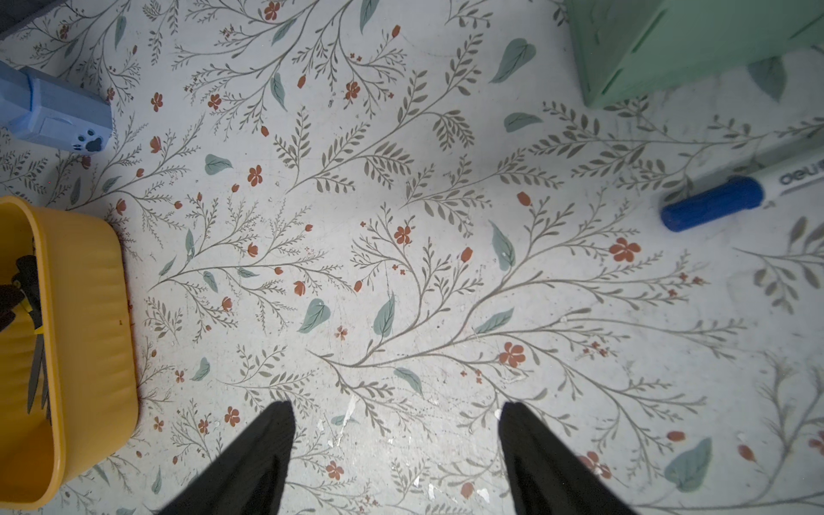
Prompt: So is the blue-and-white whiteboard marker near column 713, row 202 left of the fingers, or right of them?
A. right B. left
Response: A

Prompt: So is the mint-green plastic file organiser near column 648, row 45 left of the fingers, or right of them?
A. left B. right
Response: B

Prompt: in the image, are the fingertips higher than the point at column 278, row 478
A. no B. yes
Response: B

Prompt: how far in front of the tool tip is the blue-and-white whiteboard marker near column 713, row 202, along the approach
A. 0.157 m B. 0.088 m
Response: B

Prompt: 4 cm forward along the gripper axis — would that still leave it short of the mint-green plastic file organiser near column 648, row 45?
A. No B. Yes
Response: B

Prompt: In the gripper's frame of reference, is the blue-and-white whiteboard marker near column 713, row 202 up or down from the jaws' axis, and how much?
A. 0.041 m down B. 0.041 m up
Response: B

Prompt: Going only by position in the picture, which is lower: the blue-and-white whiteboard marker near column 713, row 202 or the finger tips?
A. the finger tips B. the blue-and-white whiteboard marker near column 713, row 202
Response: A

